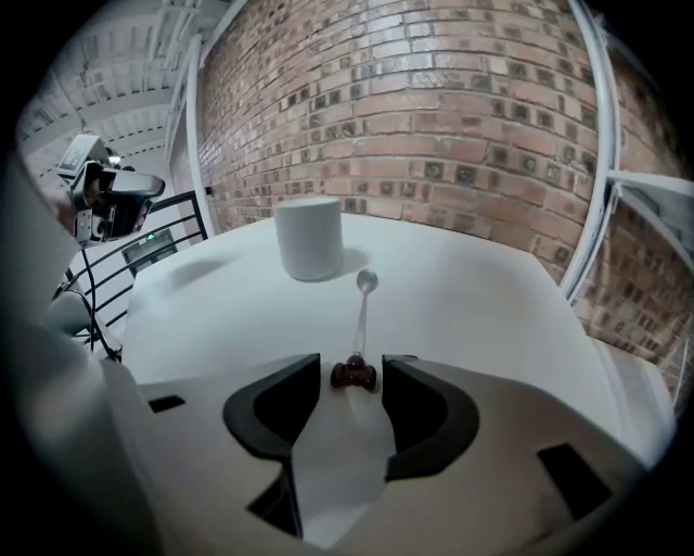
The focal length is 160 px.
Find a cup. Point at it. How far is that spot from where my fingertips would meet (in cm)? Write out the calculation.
Where the fingertips would meet: at (335, 350), depth ~ 10.7 cm
Cup: at (309, 225), depth ~ 16.1 cm
Ahead = object depth - fingertip depth = 16.1 - 10.7 = 5.4 cm
Right of the fingertips ~ -3.0 cm
Down from the fingertips ~ -10.2 cm
Distance = sqrt(ahead**2 + right**2 + down**2) = sqrt(5.4**2 + (-3.0)**2 + (-10.2)**2) = 11.9 cm
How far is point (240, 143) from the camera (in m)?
0.709
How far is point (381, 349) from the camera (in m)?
0.120
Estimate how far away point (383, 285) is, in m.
0.192
